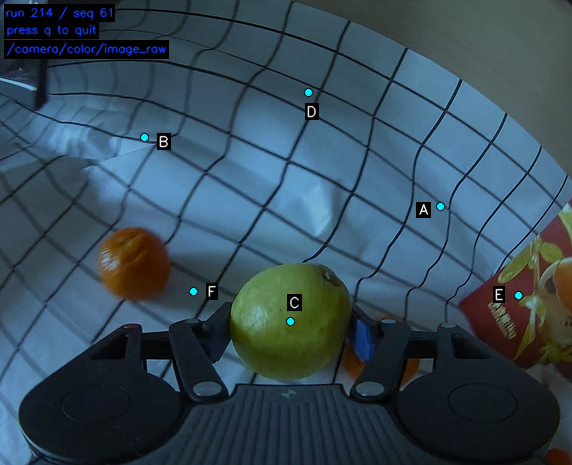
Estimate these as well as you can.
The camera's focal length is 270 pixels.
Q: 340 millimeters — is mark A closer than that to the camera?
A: yep
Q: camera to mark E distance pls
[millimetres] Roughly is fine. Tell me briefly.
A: Looks like 175 millimeters.
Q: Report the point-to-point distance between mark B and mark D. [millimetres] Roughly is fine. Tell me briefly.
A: roughly 127 millimeters
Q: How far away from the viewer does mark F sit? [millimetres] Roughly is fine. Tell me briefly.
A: Roughly 157 millimeters.
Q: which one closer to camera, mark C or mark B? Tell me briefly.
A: Mark C sits closer.
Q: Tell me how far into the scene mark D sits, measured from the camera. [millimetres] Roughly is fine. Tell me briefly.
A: It's about 173 millimeters away.
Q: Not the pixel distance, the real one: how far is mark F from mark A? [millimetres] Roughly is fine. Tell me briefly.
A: Roughly 191 millimeters in a straight line.
